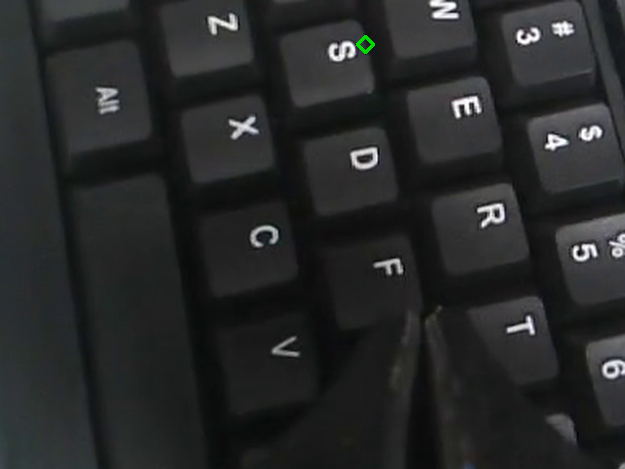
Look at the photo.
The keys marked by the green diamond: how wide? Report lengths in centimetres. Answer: 1.5
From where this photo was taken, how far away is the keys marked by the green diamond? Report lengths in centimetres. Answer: 13.6
